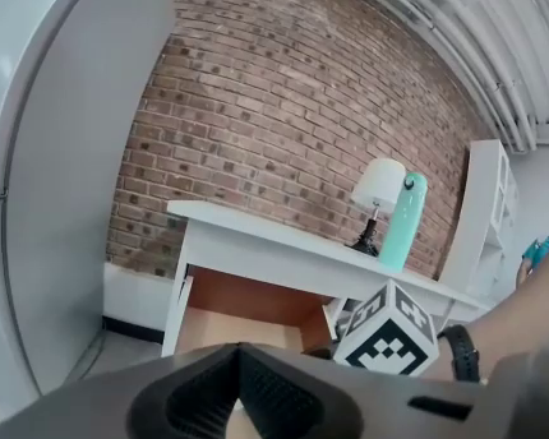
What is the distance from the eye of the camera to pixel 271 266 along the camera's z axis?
0.306 meters

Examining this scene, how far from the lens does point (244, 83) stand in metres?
0.772

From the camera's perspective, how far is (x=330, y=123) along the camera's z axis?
2.994 ft

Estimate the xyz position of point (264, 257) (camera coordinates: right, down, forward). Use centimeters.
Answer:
(-1.4, 5.9, 29.9)

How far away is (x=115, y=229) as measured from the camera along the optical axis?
654 millimetres

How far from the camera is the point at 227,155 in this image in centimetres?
78.3

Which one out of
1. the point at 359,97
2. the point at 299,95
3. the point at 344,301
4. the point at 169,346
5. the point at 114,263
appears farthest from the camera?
the point at 359,97

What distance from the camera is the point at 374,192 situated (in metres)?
0.669

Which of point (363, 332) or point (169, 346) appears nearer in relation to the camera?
point (363, 332)

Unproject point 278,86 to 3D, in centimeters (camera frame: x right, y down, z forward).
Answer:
(4.0, -60.5, 82.0)

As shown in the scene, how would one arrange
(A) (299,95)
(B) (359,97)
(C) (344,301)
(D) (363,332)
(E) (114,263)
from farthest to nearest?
(B) (359,97), (A) (299,95), (E) (114,263), (C) (344,301), (D) (363,332)

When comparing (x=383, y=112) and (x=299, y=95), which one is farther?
(x=383, y=112)

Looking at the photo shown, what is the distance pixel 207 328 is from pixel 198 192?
1.909 feet

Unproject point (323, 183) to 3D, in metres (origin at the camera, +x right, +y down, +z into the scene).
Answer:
(0.233, -0.173, 0.932)

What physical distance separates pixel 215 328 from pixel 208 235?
202mm

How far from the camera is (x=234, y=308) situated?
0.361m

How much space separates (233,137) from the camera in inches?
30.81

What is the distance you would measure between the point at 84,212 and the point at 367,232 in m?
0.987

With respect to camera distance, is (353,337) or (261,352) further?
(353,337)

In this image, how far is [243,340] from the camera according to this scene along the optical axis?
0.333 m

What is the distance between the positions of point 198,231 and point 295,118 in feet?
2.585

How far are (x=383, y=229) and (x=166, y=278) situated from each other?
1.169m

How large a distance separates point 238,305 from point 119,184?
28.30 inches
